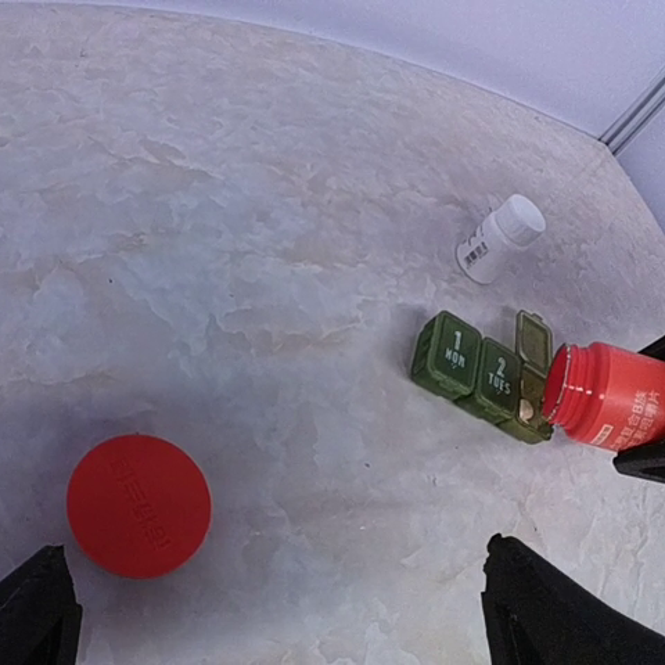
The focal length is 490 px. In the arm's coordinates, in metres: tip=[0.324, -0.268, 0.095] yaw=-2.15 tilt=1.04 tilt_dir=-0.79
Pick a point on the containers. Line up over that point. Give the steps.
Containers: pixel (468, 366)
Where the gripper would land: (199, 585)
Error right in the picture ~ 0.124 m
Error up in the picture ~ 0.098 m
Picture right, in the arm's axes = (cos(yaw), sin(yaw)) = (cos(-2.15), sin(-2.15)) = (-0.547, -0.837)
Picture up, in the arm's axes = (-sin(yaw), cos(yaw)) = (0.837, -0.547)
Move = error right * picture right + error up * picture up = 0.124 * (-0.547, -0.837) + 0.098 * (0.837, -0.547) = (0.014, -0.157) m
Target = tip + move = (0.324, -0.268) + (0.014, -0.157) = (0.338, -0.425) m
Distance to move = sqrt(0.014**2 + (-0.157)**2) = 0.158 m
Already lined up (within 0.02 m)? 0.158 >= 0.02, so no
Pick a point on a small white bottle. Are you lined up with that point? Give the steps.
Small white bottle: pixel (502, 240)
Where the gripper would land: (199, 585)
Error right in the picture ~ 0.163 m
Error up in the picture ~ 0.180 m
Picture right, in the arm's axes = (cos(yaw), sin(yaw)) = (cos(-2.15), sin(-2.15)) = (-0.547, -0.837)
Picture up, in the arm's axes = (-sin(yaw), cos(yaw)) = (0.837, -0.547)
Move = error right * picture right + error up * picture up = 0.163 * (-0.547, -0.837) + 0.180 * (0.837, -0.547) = (0.061, -0.235) m
Target = tip + move = (0.324, -0.268) + (0.061, -0.235) = (0.385, -0.503) m
Distance to move = sqrt(0.061**2 + (-0.235)**2) = 0.243 m
Lined up (within 0.02 m)? 0.243 >= 0.02, so no
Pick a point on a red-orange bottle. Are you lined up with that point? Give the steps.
Red-orange bottle: pixel (626, 399)
Where the gripper would land: (199, 585)
Error right in the picture ~ 0.177 m
Error up in the picture ~ 0.062 m
Picture right, in the arm's axes = (cos(yaw), sin(yaw)) = (cos(-2.15), sin(-2.15)) = (-0.547, -0.837)
Picture up, in the arm's axes = (-sin(yaw), cos(yaw)) = (0.837, -0.547)
Move = error right * picture right + error up * picture up = 0.177 * (-0.547, -0.837) + 0.062 * (0.837, -0.547) = (-0.045, -0.182) m
Target = tip + move = (0.324, -0.268) + (-0.045, -0.182) = (0.279, -0.450) m
Distance to move = sqrt((-0.045)**2 + (-0.182)**2) = 0.187 m
Lined up (within 0.02 m)? 0.187 >= 0.02, so no
